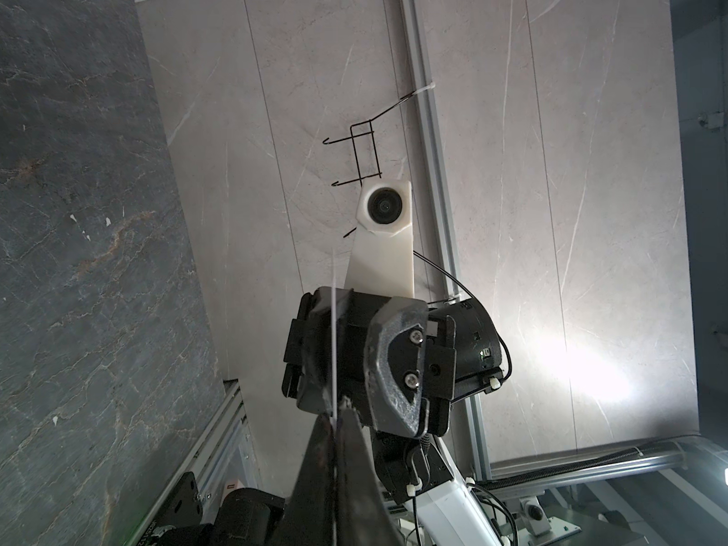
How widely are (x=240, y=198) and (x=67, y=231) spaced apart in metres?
0.32

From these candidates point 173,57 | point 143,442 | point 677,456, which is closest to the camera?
point 143,442

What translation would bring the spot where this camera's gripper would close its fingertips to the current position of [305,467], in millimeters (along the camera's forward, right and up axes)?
(-24, -5, 5)

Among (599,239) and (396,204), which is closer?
(396,204)

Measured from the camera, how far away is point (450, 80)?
1.889 ft

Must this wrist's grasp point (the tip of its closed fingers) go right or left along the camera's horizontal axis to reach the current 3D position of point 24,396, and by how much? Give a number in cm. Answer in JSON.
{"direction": "left", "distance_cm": 27.2}

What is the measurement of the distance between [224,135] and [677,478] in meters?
1.10

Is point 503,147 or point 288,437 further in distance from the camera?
point 288,437

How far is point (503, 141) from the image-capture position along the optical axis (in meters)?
0.60

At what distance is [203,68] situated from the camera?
540 mm

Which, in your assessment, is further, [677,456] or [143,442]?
[677,456]

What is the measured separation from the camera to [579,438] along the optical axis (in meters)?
0.71

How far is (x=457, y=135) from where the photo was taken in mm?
593

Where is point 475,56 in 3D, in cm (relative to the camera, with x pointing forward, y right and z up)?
(57.2, 20.4, 37.7)

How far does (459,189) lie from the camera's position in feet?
2.00

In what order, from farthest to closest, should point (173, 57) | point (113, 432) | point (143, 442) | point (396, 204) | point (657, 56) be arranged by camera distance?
1. point (657, 56)
2. point (173, 57)
3. point (143, 442)
4. point (113, 432)
5. point (396, 204)

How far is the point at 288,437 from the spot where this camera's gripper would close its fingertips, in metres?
0.67

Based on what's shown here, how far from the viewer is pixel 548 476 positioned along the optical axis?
68.5 centimetres

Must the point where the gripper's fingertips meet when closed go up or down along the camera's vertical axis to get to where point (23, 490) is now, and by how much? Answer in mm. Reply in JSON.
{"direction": "down", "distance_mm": 114}

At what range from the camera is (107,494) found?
11.72 inches

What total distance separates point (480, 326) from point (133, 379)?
395 millimetres

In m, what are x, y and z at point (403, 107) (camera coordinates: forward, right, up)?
(0.575, 0.072, 0.293)

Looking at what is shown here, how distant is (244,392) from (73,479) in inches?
15.49

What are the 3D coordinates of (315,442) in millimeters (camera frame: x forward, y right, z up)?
(79, -13, -40)

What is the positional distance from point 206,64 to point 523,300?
2.481ft

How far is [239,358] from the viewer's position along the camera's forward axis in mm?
640

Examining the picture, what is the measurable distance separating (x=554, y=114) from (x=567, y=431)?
0.61 meters
